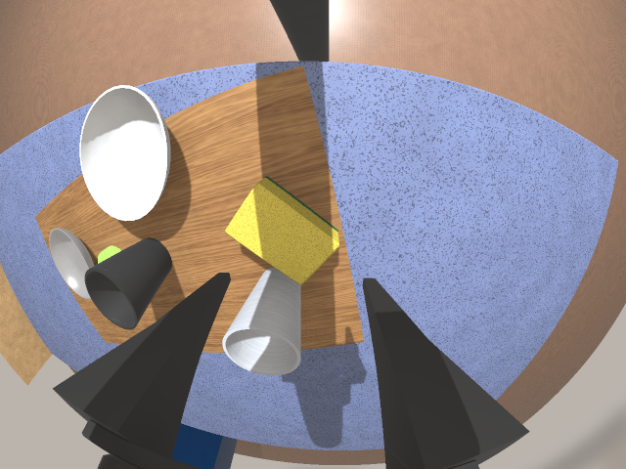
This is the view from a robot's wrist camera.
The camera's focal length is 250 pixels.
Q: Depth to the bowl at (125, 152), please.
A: About 22.2 cm from the camera.
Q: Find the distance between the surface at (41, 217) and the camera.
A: The camera is 27.7 cm from the surface at (41, 217).
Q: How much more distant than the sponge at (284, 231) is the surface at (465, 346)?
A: Around 10.7 cm, I think.
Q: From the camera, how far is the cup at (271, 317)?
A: Depth: 19.0 cm.
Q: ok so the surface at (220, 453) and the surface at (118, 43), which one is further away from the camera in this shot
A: It's the surface at (220, 453).
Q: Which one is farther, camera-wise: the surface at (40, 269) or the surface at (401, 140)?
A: The surface at (40, 269), it's more distant.
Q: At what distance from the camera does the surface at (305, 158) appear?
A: About 22.3 cm from the camera.
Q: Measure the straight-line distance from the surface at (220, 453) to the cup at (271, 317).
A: About 139.3 cm.
